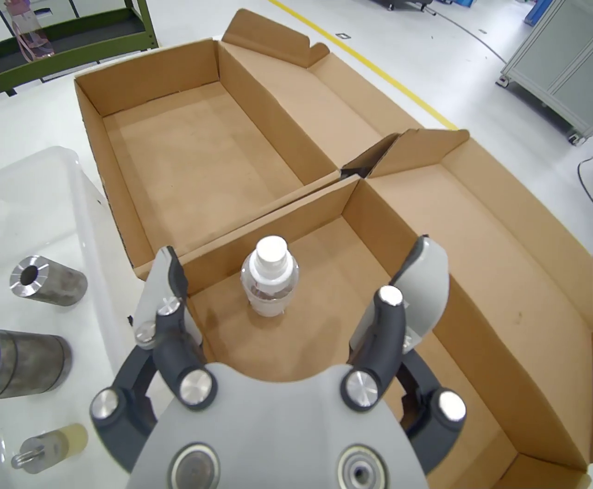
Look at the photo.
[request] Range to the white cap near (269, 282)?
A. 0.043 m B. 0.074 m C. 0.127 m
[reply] C
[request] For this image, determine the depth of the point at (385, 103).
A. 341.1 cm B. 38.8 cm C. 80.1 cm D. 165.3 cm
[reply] B
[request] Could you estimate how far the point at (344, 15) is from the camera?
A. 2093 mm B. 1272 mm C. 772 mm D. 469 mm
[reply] A
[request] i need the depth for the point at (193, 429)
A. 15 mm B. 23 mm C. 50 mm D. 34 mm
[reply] C
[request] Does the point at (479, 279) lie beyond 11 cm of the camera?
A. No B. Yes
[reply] B
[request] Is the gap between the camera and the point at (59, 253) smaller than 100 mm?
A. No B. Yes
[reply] A
